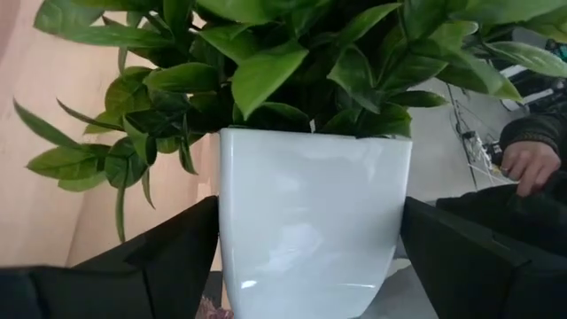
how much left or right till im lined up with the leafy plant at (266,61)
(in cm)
Left 1.6 cm.
